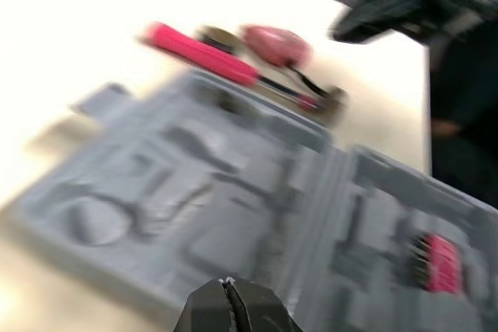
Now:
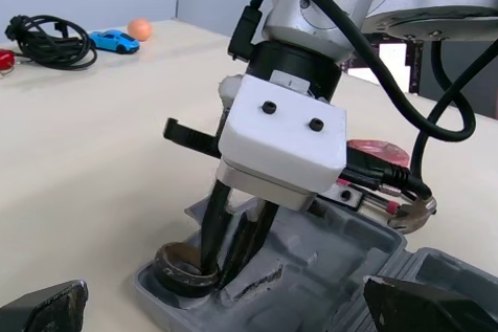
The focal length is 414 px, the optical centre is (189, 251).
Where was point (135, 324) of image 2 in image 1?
[30, 275]
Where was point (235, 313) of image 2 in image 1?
[166, 242]
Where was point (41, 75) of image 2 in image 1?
out of view
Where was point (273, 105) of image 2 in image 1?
out of view
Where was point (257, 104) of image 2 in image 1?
out of view
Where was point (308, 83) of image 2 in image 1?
out of view
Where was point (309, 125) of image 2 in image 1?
out of view
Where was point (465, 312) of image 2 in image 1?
on the gripper
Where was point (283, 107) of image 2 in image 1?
out of view
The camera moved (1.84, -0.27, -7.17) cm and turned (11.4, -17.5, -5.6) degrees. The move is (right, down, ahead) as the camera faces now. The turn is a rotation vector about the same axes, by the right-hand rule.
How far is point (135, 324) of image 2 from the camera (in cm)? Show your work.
In image 1: (30, 275)
Lens distortion: small
Without the rotation = (30, 275) rotated by (-11.4, 17.5, 5.6) degrees = (156, 347)
Shift in y = 347 - 324 = 23 px
Pixels from centre = 347 - 251 = 96 px
Depth = (focal length * move down - pixels from centre * move ahead) / shift = (414 * (-0.27) - 96 * (-7.17)) / 23 = (-111.78 - (-688.32)) / 23 = 576.54 / 23 = 25.1 cm
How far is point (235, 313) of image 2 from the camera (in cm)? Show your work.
In image 1: (166, 242)
Lens distortion: small
Without the rotation = (166, 242) rotated by (-11.4, 17.5, 5.6) degrees = (292, 331)
Shift in x = 292 - 235 = 57 px
Pixels from centre = 292 - 189 = 103 px
Depth = (focal length * move right - pixels from centre * move ahead) / shift = (414 * 1.84 - 103 * (-7.17)) / 57 = (761.76 - (-738.51)) / 57 = 1500.27 / 57 = 26.3 cm
